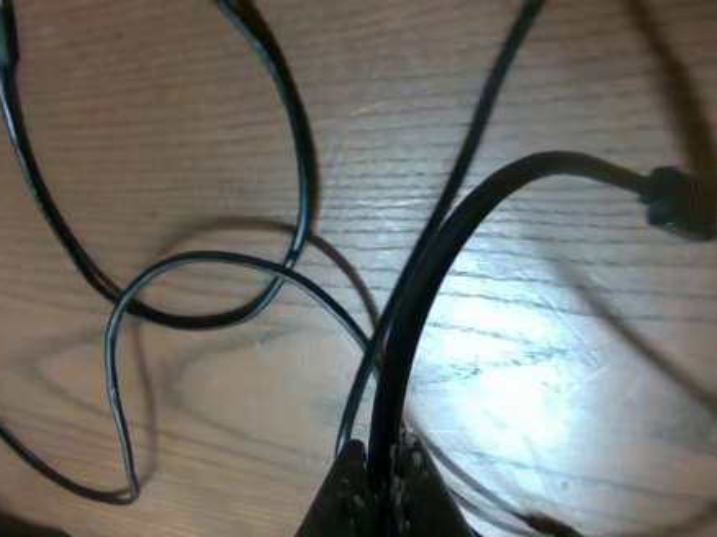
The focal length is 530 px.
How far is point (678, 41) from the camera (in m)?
0.140
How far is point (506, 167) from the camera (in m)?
0.163
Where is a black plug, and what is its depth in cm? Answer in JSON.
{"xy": [681, 202], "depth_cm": 15.8}
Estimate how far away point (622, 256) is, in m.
0.171
